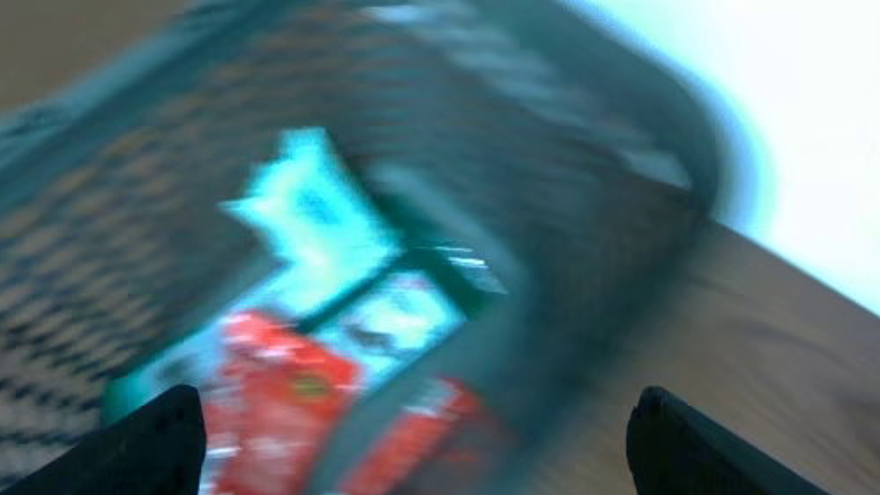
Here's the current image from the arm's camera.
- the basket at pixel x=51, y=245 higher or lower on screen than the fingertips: higher
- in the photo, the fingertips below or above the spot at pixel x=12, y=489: above
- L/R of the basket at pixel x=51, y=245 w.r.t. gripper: left
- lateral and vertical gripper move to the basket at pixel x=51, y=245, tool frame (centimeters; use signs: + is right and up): [-21.1, -8.8]
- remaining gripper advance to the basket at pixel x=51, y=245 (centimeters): 21.8
